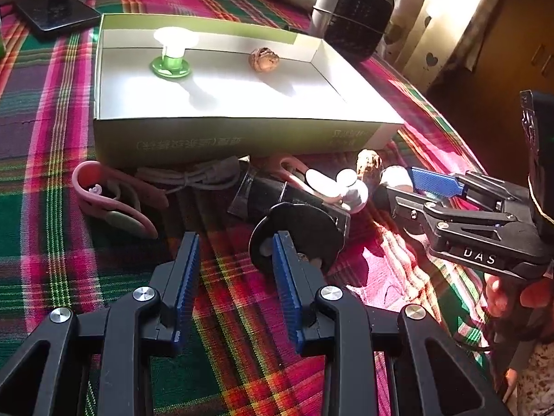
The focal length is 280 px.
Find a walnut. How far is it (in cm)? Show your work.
Location: (263, 59)
Endpoints: (248, 60), (279, 60)
Span in pixels = 279 − 248 = 31 px
Actual span ≈ 2.8 cm
Distance = focal length × actual span ÷ span in pixels = 280 × 2.8 ÷ 31 = 25.3 cm
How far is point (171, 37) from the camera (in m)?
0.198
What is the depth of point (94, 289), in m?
0.106
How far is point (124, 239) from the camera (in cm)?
12.6
